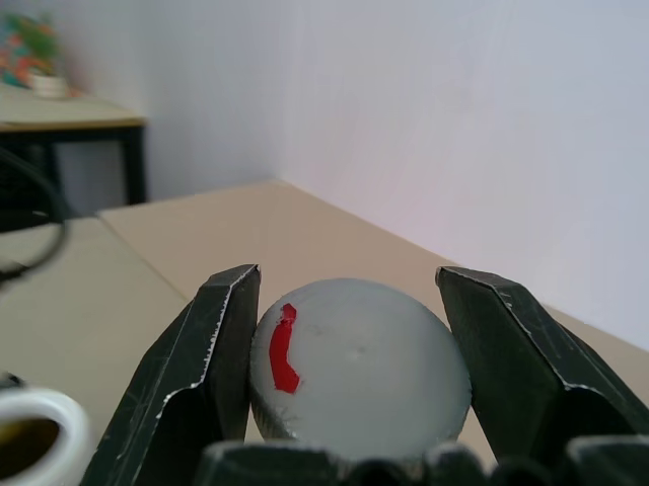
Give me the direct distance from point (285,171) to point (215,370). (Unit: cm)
82.8
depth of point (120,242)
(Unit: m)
0.540
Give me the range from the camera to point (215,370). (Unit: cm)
6.0
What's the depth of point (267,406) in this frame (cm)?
7.1
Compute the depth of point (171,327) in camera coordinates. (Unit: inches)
2.6
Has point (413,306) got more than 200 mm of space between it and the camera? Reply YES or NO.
NO
